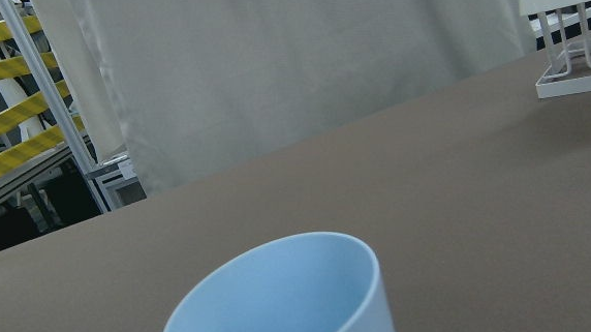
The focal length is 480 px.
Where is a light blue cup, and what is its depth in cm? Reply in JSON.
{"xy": [294, 311], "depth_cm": 19.8}
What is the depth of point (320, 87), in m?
1.193
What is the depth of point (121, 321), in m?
0.374
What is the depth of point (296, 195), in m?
0.480
